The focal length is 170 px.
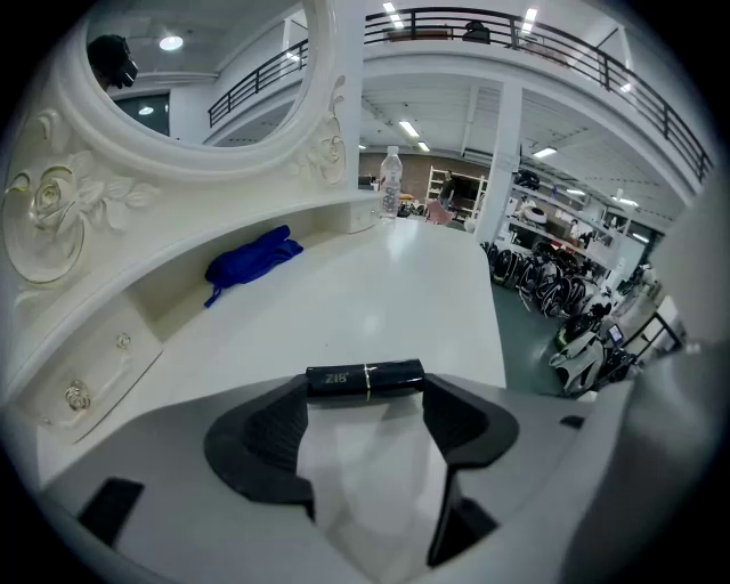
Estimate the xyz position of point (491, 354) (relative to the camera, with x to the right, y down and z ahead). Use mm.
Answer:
(125, 60, 140)

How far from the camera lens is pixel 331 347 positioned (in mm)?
144

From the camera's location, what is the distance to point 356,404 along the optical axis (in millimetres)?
102

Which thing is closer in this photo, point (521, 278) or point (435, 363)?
point (435, 363)

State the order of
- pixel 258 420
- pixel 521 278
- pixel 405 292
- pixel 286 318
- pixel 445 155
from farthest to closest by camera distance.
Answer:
1. pixel 445 155
2. pixel 521 278
3. pixel 405 292
4. pixel 286 318
5. pixel 258 420

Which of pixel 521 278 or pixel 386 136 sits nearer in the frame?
pixel 521 278

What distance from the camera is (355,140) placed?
47.6 centimetres

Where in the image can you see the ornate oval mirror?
(195, 69)

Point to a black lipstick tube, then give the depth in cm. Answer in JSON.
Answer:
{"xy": [366, 378], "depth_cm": 9.1}

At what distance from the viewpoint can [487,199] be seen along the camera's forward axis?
5.659ft

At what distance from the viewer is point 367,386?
3.48 inches

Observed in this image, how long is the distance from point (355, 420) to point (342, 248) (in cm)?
28.7

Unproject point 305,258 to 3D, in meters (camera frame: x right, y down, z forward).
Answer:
(-0.099, -0.058, 0.281)

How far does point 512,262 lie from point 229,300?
2382 millimetres

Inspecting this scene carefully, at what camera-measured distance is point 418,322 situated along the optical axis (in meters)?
0.174

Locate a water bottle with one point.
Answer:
[391, 183]

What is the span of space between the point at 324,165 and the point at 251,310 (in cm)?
39.1

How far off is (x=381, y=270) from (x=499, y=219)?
7.834ft

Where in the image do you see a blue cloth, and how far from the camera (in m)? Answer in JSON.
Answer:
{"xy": [252, 257], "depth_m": 0.232}

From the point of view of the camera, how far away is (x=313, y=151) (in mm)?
320

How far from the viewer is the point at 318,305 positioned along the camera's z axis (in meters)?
0.188
